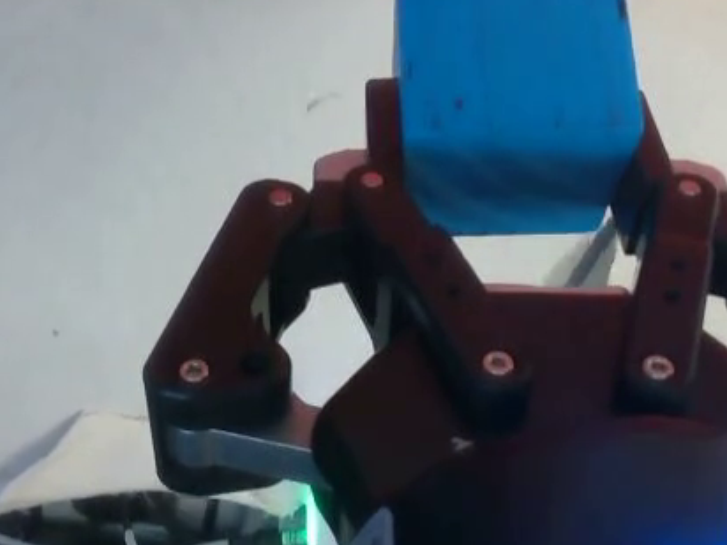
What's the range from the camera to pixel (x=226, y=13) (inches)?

About 15.4in from the camera.

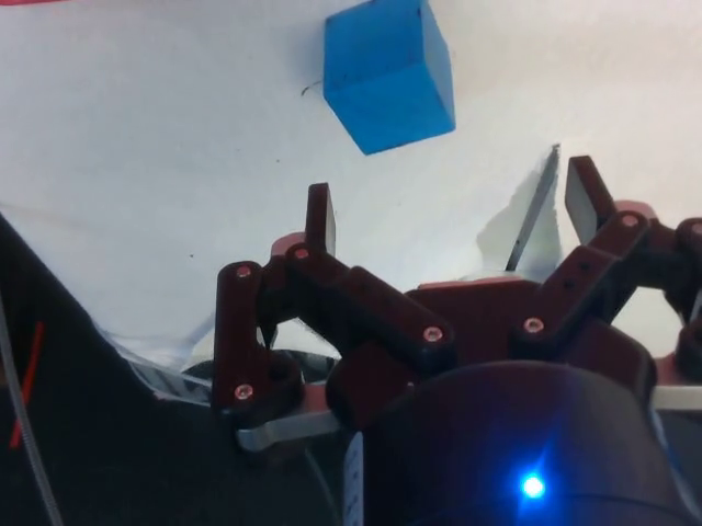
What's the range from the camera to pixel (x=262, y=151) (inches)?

About 16.6in from the camera.

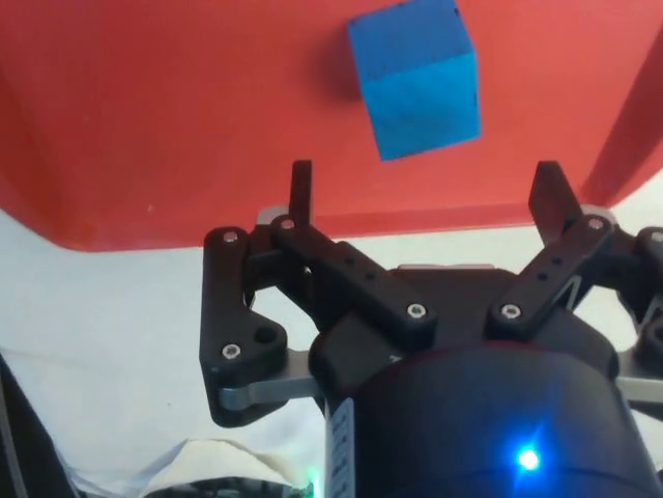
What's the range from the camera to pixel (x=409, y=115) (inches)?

About 10.6in from the camera.

